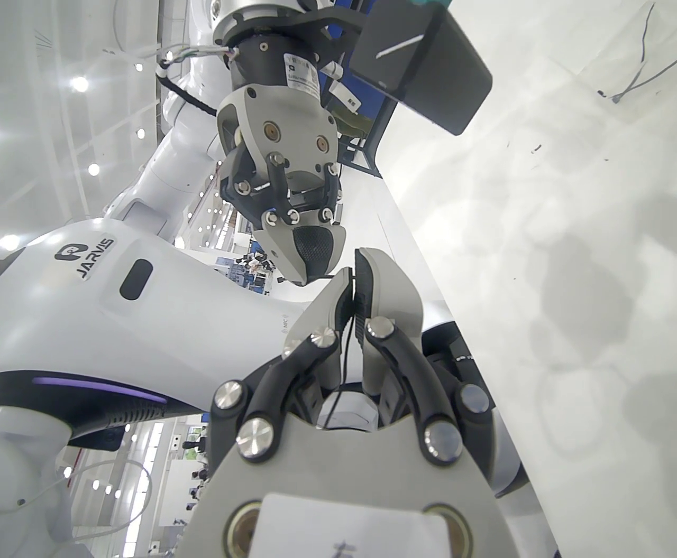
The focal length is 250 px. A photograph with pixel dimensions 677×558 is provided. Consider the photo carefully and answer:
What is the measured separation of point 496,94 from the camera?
0.340m

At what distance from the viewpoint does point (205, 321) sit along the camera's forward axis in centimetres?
36.5

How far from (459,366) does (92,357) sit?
854 mm

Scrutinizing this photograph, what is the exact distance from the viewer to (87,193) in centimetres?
359.6

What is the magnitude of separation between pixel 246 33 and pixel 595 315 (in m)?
0.315

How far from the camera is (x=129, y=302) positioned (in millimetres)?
301

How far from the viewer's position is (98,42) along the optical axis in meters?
2.887

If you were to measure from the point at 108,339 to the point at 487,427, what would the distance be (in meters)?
0.384

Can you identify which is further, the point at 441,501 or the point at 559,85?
the point at 559,85

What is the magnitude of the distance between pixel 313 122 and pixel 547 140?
10.18 inches

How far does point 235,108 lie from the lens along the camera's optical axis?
0.436 feet

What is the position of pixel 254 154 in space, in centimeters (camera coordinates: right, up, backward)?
(-4.9, 5.9, -13.3)

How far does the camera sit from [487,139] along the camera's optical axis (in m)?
0.340

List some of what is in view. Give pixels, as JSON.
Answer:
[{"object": "zip tie", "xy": [346, 359]}]

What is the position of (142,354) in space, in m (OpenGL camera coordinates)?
(-0.259, -0.115, -0.297)

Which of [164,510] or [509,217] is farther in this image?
[164,510]

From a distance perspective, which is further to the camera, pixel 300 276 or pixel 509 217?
pixel 509 217

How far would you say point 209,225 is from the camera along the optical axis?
15.950ft
